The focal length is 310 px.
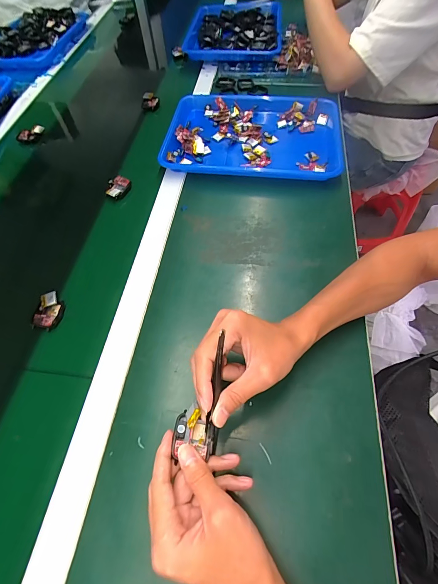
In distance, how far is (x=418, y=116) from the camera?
0.803m

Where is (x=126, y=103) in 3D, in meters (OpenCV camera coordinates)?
(-0.222, -0.451, 0.732)

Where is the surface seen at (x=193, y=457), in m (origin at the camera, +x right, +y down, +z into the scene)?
(-0.024, 0.150, 0.278)

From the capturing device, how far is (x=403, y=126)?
809 mm

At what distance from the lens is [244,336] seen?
0.956ft

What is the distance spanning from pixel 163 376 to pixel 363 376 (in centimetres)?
24.5

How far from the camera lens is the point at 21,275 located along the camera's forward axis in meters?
1.319

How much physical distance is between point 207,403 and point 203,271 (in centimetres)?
22.8

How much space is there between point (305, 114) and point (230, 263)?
1.317 feet

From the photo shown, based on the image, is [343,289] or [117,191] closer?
[343,289]

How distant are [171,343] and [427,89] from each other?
876mm

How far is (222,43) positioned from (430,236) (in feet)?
2.346

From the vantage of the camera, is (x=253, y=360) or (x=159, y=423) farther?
(x=159, y=423)

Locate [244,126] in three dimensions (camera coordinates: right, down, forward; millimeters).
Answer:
(52, -339, 630)

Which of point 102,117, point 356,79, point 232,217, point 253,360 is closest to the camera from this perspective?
point 253,360

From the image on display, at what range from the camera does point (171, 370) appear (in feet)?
1.263

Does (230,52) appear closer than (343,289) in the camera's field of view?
No

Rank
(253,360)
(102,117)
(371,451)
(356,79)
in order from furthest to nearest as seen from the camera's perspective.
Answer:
1. (102,117)
2. (356,79)
3. (371,451)
4. (253,360)

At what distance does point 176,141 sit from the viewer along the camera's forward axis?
0.596 metres

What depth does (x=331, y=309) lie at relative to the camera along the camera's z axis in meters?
0.347

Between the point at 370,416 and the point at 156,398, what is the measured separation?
0.249 meters

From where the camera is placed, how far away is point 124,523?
30.6cm

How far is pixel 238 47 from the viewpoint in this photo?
760 millimetres
